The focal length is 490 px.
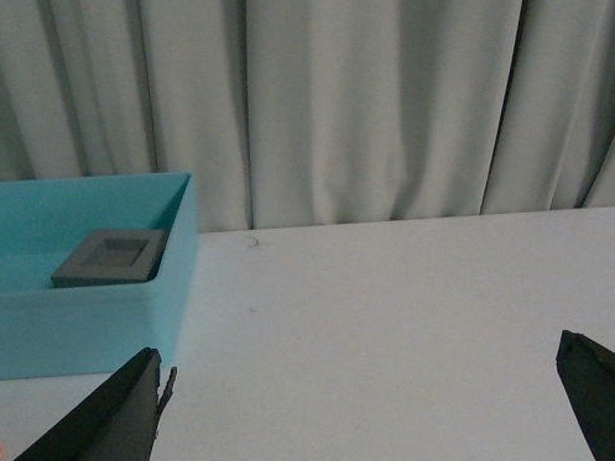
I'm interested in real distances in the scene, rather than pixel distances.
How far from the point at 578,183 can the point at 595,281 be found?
0.20m

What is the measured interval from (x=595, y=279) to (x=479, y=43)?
12.01 inches

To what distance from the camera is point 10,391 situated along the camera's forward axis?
437 mm

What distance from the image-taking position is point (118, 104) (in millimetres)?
567

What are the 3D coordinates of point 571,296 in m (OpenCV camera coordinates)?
(0.293, 0.073, 0.548)

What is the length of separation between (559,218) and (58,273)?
0.64m

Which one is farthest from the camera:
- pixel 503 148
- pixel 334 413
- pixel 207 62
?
pixel 503 148

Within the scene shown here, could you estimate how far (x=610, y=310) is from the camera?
526mm

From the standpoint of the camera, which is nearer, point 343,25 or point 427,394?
point 427,394

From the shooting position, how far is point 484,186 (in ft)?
2.24

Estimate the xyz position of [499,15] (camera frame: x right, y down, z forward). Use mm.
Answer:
(211, -237, 547)

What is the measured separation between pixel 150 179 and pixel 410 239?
0.34m

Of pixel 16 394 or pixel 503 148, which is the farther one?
pixel 503 148

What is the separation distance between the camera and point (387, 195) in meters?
0.69

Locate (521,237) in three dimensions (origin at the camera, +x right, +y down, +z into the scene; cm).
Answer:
(28.4, 1.0, 65.6)

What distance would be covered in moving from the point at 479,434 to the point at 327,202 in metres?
0.37

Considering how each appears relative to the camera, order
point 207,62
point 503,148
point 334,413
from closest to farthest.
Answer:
point 334,413, point 207,62, point 503,148

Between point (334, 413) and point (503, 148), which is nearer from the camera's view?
point (334, 413)

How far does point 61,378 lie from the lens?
17.74 inches

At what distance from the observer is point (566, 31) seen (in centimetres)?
56.3

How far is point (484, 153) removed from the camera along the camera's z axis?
64.3 centimetres

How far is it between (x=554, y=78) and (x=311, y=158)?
0.31 meters

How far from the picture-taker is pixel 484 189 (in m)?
0.69
